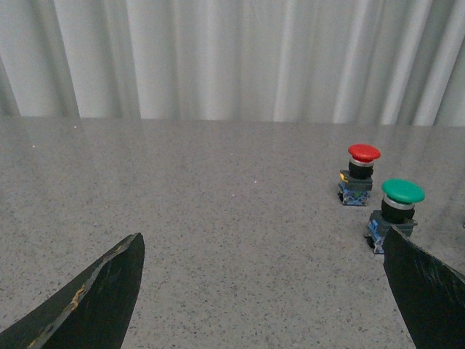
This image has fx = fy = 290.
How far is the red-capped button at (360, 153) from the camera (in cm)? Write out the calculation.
True size ≈ 3.6 cm
Edges: (349, 153), (380, 153)
Apparent size = 380 - 349 = 31 px
Distance from the camera = focal length × true size / apparent size = 290 × 3.6 / 31 = 33.7 cm
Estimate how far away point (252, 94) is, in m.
0.68
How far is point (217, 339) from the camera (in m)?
0.23
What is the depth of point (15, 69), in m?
0.65
